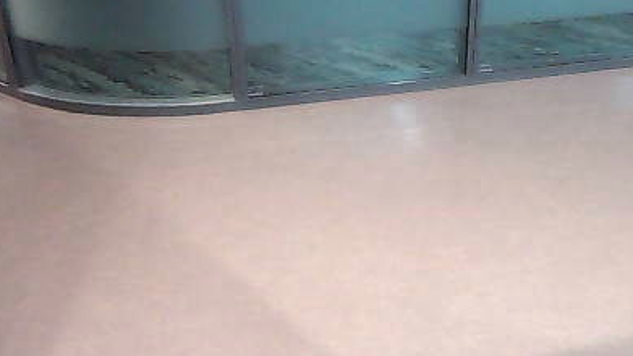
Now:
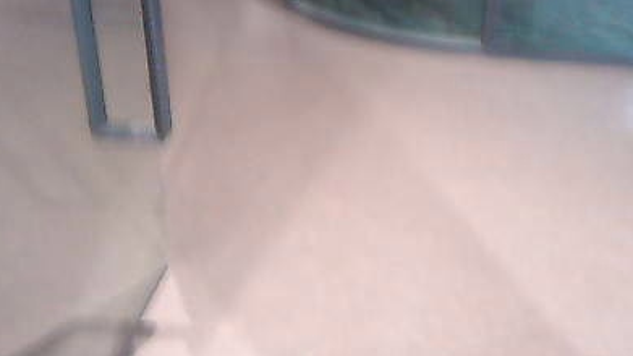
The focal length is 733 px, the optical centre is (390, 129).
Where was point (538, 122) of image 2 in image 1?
[302, 166]
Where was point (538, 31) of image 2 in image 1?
[288, 75]
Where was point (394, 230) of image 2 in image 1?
[177, 315]
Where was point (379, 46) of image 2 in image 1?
[129, 119]
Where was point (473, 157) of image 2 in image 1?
[245, 217]
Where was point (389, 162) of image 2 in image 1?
[160, 243]
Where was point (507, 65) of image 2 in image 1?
[264, 114]
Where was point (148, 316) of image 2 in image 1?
out of view
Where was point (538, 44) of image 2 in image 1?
[289, 88]
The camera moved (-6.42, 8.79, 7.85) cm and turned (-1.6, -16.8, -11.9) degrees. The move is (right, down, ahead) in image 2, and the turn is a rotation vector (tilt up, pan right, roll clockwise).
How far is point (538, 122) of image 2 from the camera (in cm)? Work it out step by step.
Same point in image 1: (302, 166)
Lens distortion: small
Corrected for the turn = (302, 166) rotated by (1.6, 16.8, 11.9) degrees = (513, 149)
Shift in y = 149 - 122 = 27 px
Pixels from centre = 149 - 129 = 20 px
Depth = (focal length × move down - pixels from centre × move ahead) / shift = (733 × 8.79 - 20 × 7.85) / 27 = (6443.07 - 157) / 27 = 6286.07 / 27 = 232.8 cm
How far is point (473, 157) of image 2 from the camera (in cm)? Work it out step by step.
Same point in image 1: (245, 217)
Lens distortion: small
Corrected for the turn = (245, 217) rotated by (1.6, 16.8, 11.9) degrees = (448, 186)
Shift in y = 186 - 157 = 29 px
Pixels from centre = 186 - 129 = 57 px
Depth = (focal length × move down - pixels from centre × move ahead) / shift = (733 × 8.79 - 57 × 7.85) / 29 = (6443.07 - 447.45) / 29 = 5995.62 / 29 = 206.7 cm
